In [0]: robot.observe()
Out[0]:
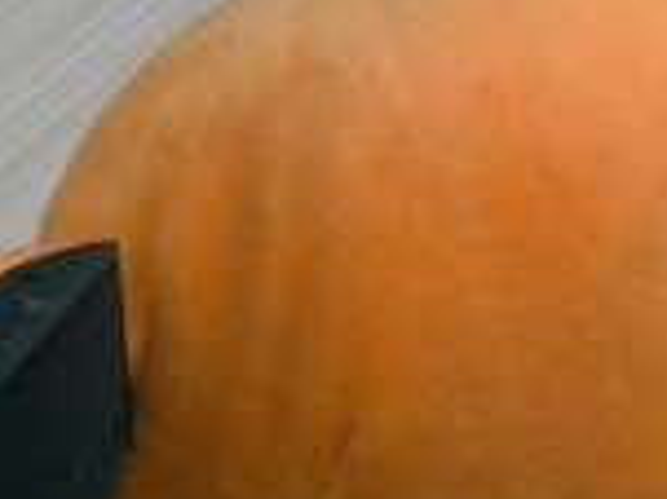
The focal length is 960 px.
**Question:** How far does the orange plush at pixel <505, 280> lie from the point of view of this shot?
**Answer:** 3.2 inches.

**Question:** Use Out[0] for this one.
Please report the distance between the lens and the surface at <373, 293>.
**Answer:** 3.3 inches.

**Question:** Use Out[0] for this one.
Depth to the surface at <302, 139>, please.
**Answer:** 3.4 inches.

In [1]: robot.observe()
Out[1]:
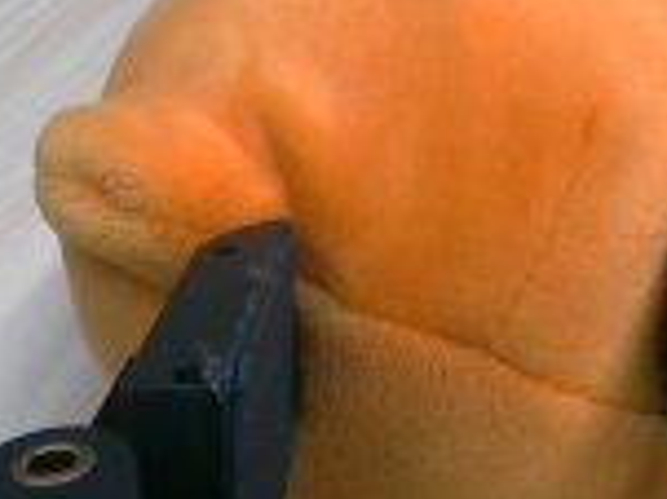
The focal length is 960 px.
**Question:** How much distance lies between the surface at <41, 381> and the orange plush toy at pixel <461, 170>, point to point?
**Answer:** 4.6 inches.

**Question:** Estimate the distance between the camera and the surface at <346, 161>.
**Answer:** 3.9 inches.

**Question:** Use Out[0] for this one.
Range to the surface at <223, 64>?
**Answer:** 3.7 inches.

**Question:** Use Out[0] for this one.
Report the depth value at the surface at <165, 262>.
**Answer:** 3.7 inches.

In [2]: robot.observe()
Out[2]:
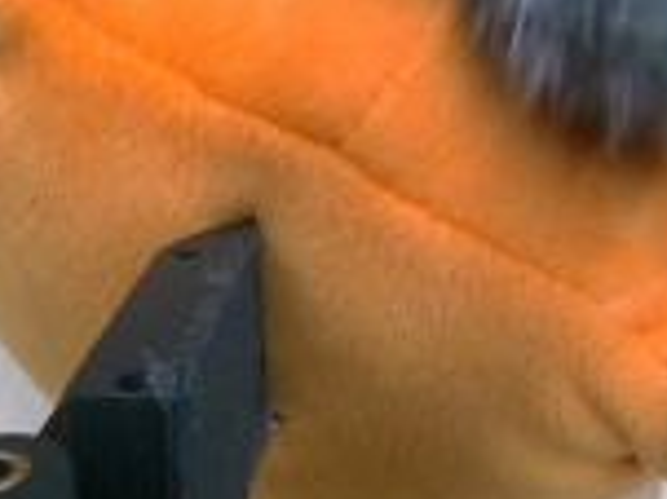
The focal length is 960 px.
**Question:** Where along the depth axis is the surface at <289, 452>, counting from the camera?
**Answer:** 4.0 inches.

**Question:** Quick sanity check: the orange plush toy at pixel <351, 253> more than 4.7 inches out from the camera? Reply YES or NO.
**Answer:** NO.

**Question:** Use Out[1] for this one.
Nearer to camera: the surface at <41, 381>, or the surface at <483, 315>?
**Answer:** The surface at <483, 315>.

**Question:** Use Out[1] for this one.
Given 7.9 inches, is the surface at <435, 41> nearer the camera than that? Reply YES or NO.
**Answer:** YES.

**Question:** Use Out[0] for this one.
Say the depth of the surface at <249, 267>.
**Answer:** 3.5 inches.

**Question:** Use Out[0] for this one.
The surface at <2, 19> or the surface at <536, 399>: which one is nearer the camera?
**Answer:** The surface at <536, 399>.

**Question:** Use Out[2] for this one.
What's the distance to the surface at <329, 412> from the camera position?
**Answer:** 3.8 inches.

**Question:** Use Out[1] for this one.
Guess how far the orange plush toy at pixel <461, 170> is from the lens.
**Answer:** 3.8 inches.

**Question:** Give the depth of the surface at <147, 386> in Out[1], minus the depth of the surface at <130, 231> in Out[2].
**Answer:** -0.9 inches.

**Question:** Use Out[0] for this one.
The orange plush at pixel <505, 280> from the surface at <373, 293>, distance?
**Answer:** 0.5 inches.

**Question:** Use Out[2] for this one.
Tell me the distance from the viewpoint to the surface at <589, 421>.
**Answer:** 3.6 inches.

